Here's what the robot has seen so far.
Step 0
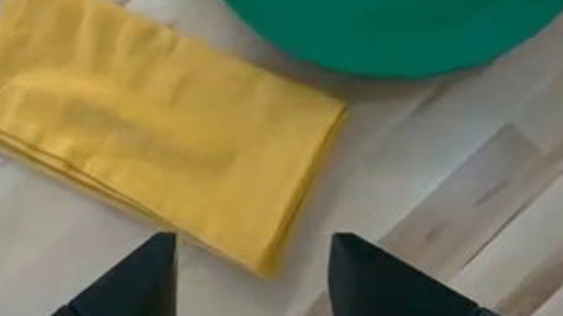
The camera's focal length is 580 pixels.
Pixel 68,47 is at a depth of 35.0 cm.
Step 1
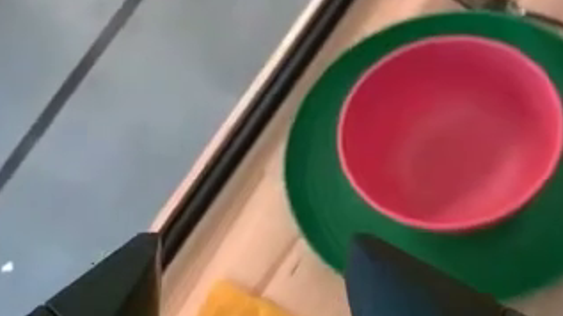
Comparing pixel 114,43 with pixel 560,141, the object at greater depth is pixel 114,43.
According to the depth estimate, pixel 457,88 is 46.0 cm from the camera.
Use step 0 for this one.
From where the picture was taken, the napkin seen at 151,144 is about 34.4 cm away.
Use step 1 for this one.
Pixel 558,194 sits 43.0 cm from the camera.
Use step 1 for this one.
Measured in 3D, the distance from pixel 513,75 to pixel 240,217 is 24.9 cm.
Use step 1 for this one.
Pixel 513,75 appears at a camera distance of 42.8 cm.
